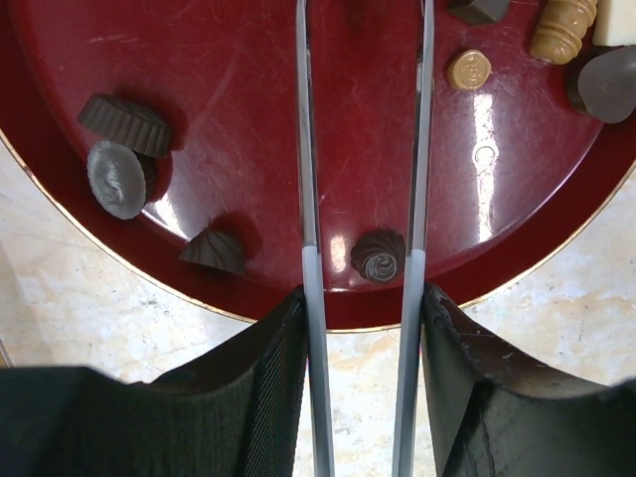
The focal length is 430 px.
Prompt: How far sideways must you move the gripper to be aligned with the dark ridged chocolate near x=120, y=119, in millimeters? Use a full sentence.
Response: Laterally, the dark ridged chocolate near x=120, y=119 lies away from the gripper tips by 101 millimeters left.

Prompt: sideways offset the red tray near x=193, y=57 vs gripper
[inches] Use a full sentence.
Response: The off-center distance of the red tray near x=193, y=57 from the gripper centerline is 3.1 inches left.

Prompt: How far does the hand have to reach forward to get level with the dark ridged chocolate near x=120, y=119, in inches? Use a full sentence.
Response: Ignoring sideways offset, the dark ridged chocolate near x=120, y=119 is ahead of the fingertips along the gripper's pointing direction by 2.7 inches.

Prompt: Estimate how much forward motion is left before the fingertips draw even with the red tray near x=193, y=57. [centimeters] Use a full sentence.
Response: The approach-axis offset between the TCP and the red tray near x=193, y=57 is 10.4 centimeters.

